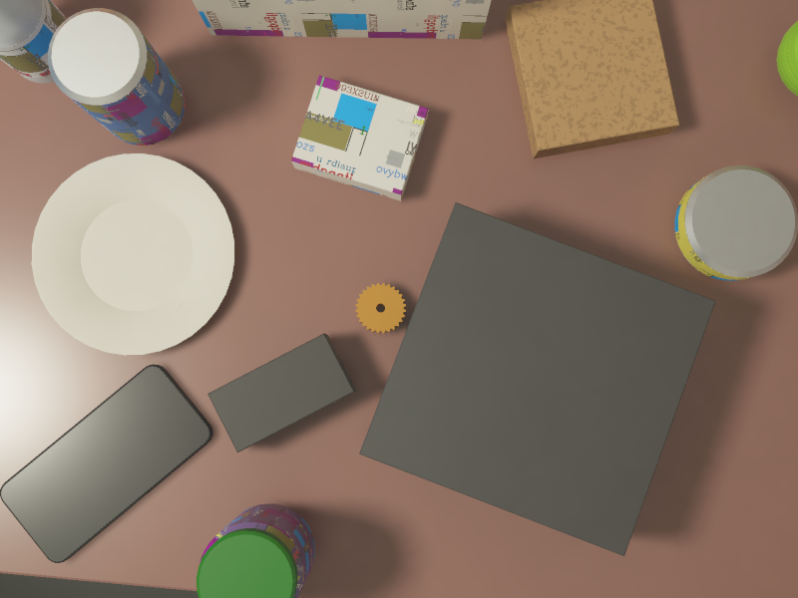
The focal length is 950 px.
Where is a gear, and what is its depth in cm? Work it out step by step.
Pixel: (377, 299)
Endpoints: (380, 285), (380, 331)
Size in the image = 331 − 285 = 46 px
Real size ≈ 3.5 cm
Distance = focal length × real size / size in the image = 950 × 3.5 / 46 = 72.3 cm
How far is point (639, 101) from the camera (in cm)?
71.7
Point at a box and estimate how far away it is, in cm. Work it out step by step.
Pixel: (539, 379)
Endpoints: (407, 328), (669, 428)
Size in the image = √((669 − 407)² + (428 − 328)²) = 280 px
Real size ≈ 19.1 cm
Distance = focal length × real size / size in the image = 950 × 19.1 / 280 = 64.8 cm
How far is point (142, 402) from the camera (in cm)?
72.1
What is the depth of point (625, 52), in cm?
72.0
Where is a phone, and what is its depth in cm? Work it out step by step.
Pixel: (106, 462)
Endpoints: (25, 529), (187, 396)
Size in the image = √((187 − 25)² + (529 − 396)²) = 210 px
Real size ≈ 15.6 cm
Distance = focal length × real size / size in the image = 950 × 15.6 / 210 = 70.6 cm
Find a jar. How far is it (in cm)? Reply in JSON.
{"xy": [257, 556], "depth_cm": 60.8}
